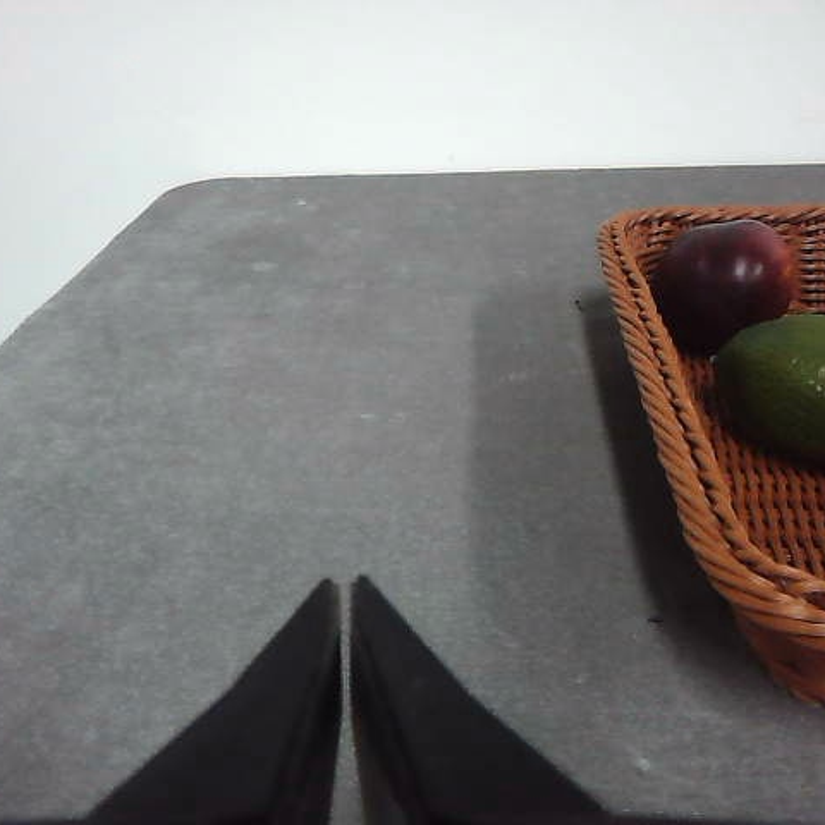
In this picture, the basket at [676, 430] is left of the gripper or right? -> right
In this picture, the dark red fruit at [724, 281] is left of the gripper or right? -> right
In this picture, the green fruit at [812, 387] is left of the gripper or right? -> right
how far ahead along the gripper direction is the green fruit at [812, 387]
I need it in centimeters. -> 16.3cm
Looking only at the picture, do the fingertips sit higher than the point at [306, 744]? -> yes
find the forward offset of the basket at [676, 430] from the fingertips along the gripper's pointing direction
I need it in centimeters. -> 12.6cm
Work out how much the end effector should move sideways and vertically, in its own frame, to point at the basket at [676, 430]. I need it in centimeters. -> 10.4cm to the right, 2.1cm down
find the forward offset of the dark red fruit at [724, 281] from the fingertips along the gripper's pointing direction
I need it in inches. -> 9.7in
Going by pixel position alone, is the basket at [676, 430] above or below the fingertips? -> above
